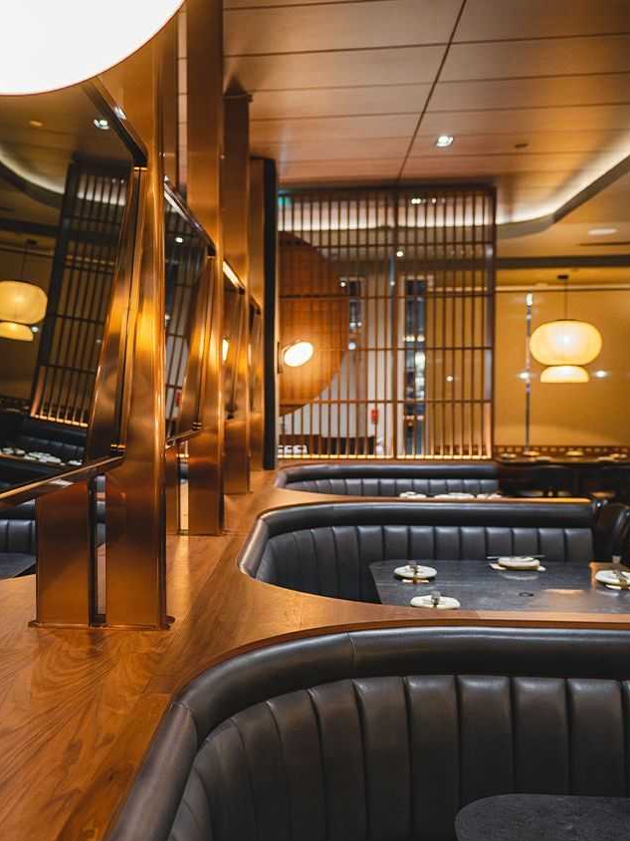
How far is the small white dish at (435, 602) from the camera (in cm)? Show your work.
Opposite edges: (411, 598), (460, 603)
Real span ≈ 16.8 cm
Span in the image = √((460 − 411)² + (603 − 598)²) = 49 px
Focal length ≈ 840 px
Distance from the camera = focal length × real span ÷ span in the image = 840 × 16.8 ÷ 49 = 288.0 cm
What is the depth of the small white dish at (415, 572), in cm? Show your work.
Opposite edges: (393, 569), (436, 575)
Real span ≈ 17.6 cm
Span in the image = √((436 − 393)² + (575 − 569)²) = 43 px
Distance from the camera = focal length × real span ÷ span in the image = 840 × 17.6 ÷ 43 = 343.8 cm
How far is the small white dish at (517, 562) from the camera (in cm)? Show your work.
Opposite edges: (497, 563), (541, 563)
Real span ≈ 18.7 cm
Span in the image = 541 − 497 = 44 px
Distance from the camera = focal length × real span ÷ span in the image = 840 × 18.7 ÷ 44 = 357.0 cm
